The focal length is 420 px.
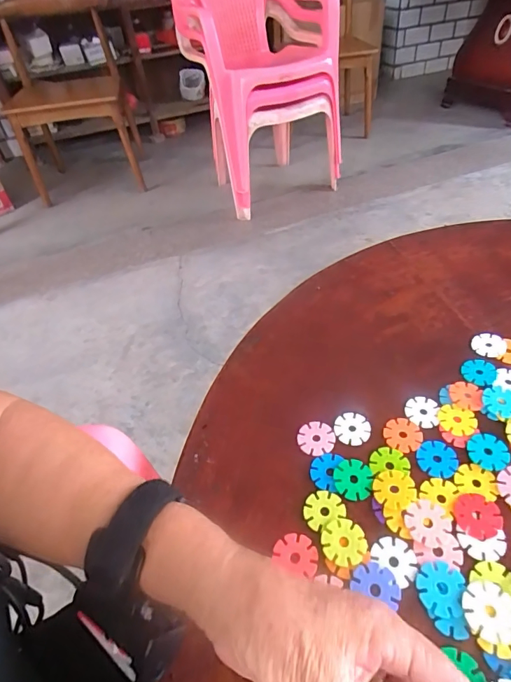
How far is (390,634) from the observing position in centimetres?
20.1

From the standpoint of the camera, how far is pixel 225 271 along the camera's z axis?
1.41 metres

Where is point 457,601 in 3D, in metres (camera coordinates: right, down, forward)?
(0.130, 0.166, 0.274)

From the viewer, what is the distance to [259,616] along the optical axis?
0.20 meters

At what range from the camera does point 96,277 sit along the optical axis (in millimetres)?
1457

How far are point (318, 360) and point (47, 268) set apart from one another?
1.41 metres

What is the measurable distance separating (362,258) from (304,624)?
439mm

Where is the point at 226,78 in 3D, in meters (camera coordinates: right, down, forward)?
(-0.096, -0.873, 1.332)

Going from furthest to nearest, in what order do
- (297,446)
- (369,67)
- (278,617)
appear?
(369,67), (297,446), (278,617)

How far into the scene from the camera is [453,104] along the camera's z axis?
2051 millimetres

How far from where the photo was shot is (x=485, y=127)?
187.4 centimetres

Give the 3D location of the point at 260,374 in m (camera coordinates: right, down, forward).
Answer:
(0.006, 0.032, 0.430)

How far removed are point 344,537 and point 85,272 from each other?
1436 mm

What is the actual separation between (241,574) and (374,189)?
169.7 centimetres

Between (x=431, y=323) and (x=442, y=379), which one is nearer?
(x=442, y=379)

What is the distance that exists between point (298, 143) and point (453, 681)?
224.3cm

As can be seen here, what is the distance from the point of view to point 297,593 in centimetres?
21.1

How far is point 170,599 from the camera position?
23.7 cm

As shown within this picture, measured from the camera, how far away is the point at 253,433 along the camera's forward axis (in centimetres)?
38.5

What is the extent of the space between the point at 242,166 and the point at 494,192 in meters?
0.99

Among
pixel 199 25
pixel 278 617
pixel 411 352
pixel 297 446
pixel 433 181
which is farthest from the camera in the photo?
pixel 433 181

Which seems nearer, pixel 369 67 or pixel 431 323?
pixel 431 323

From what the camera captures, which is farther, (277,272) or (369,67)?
(369,67)
